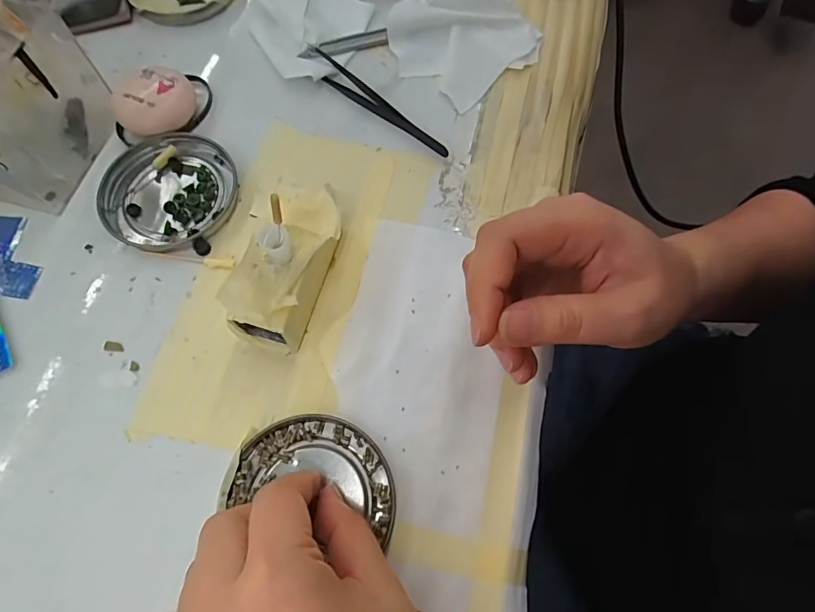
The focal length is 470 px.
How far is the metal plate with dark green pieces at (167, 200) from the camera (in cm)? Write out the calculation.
Opposite edges: (96, 192), (237, 192)
Actual size parallel to the image plane: about 8.5 cm
Size in pixels = 237 - 96 = 141 px
Distance from the camera = focal length * actual size / size in pixels = 470 * 8.5 / 141 = 28.3 cm
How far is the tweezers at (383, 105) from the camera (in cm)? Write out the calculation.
Opposite edges: (314, 50), (448, 155)
Actual size parallel to the image plane: about 11.0 cm
Size in pixels = sqrt((448 - 314)^2 + (155 - 50)^2) = 170 px
Distance from the camera = focal length * actual size / size in pixels = 470 * 11.0 / 170 = 30.4 cm
